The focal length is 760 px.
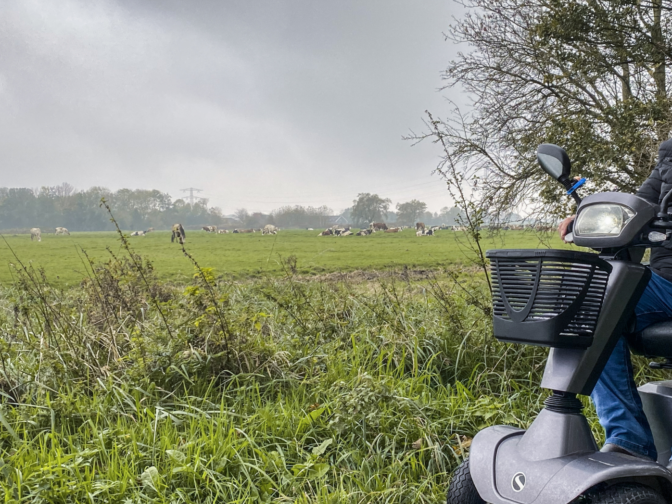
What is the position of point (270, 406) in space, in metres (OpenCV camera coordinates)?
(-0.30, 0.72, 3.55)

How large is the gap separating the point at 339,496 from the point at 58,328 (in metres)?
2.40

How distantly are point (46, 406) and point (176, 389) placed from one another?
0.62m

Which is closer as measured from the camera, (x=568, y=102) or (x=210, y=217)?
(x=210, y=217)

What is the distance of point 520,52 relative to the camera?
13960 millimetres

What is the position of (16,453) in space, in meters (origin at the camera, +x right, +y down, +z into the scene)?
(-1.19, 0.76, 2.99)

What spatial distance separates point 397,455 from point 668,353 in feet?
3.95

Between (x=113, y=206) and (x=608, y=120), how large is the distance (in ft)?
33.5

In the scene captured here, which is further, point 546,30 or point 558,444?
point 546,30

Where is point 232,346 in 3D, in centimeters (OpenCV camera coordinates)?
(-54, 51, 410)

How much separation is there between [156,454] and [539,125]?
11.8 metres

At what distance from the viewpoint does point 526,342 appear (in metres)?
2.24

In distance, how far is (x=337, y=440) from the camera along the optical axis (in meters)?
3.23

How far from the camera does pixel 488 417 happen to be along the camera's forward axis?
3487 millimetres

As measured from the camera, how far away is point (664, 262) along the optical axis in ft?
9.12

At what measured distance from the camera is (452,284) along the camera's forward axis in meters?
5.34

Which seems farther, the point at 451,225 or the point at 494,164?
the point at 494,164

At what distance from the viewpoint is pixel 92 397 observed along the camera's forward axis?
3745mm

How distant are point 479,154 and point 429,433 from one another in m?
10.1

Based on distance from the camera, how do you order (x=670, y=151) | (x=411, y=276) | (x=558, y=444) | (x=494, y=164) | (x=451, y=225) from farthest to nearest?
1. (x=494, y=164)
2. (x=411, y=276)
3. (x=451, y=225)
4. (x=670, y=151)
5. (x=558, y=444)

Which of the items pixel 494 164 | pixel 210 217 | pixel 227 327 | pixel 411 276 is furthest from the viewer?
pixel 494 164

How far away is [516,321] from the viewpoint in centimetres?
221

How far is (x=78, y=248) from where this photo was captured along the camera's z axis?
5.78 m
